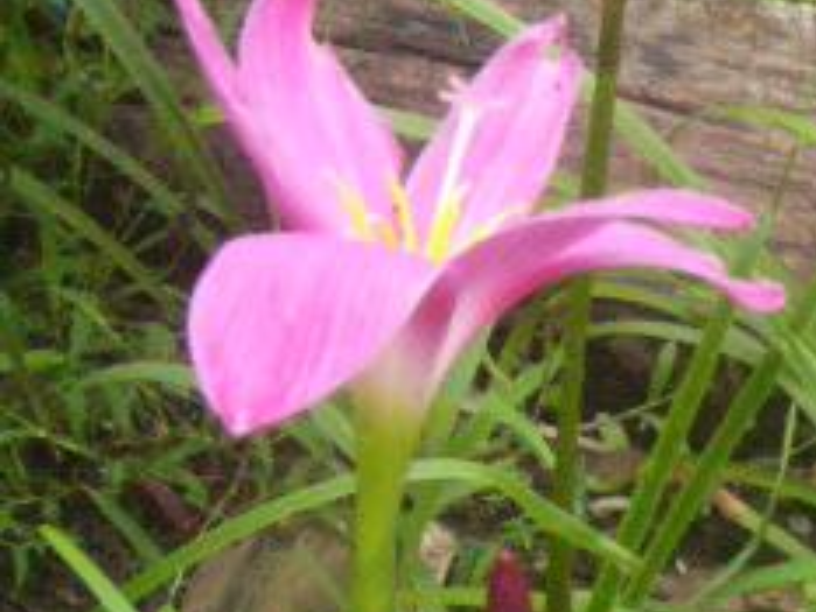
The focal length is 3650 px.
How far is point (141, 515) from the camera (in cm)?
89.1
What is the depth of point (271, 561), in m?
0.84
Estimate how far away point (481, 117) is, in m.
0.54
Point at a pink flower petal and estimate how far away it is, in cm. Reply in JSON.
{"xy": [555, 264], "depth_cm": 51.6}
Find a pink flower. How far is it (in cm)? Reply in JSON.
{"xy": [397, 222], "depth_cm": 53.5}
